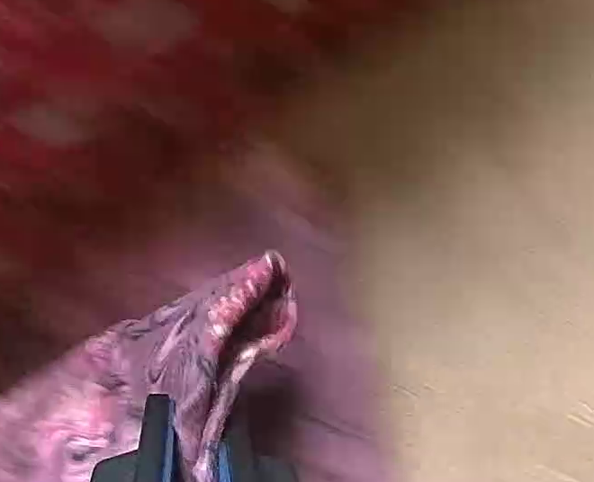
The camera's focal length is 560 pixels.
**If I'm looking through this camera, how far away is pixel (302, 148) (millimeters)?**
Maybe 241 mm.

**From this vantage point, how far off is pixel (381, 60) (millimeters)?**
That's 237 mm.

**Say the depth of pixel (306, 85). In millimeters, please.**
269 mm, roughly.

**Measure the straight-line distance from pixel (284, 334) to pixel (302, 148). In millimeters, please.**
The distance is about 126 mm.

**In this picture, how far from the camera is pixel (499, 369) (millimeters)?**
That's 133 mm.

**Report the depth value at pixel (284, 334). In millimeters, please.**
About 131 mm.

